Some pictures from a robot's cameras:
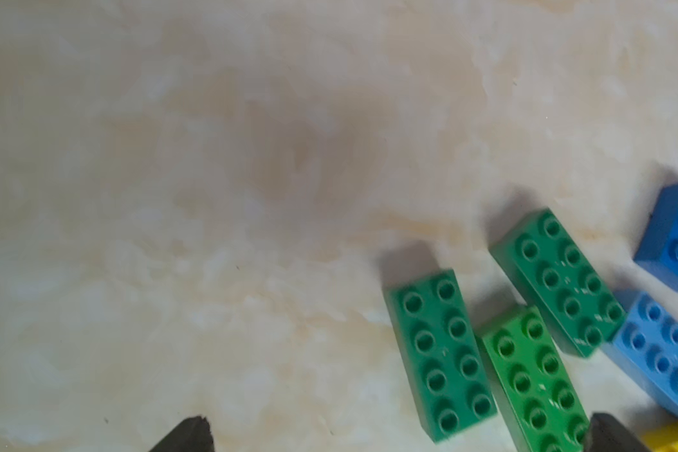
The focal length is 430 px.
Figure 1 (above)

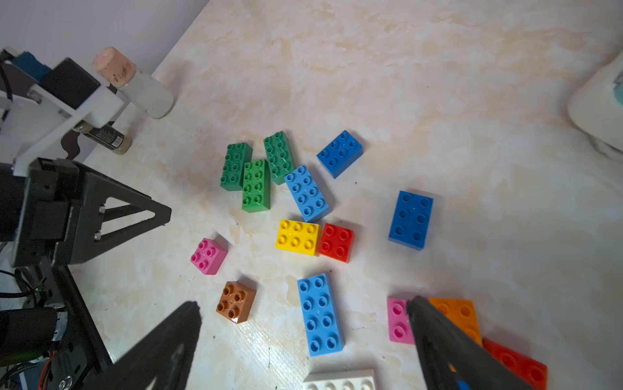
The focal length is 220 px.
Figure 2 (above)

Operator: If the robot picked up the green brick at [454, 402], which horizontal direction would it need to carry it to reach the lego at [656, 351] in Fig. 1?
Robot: Right
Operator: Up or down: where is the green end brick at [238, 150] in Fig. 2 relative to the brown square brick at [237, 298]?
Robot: Up
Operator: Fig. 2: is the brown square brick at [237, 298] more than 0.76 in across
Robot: Yes
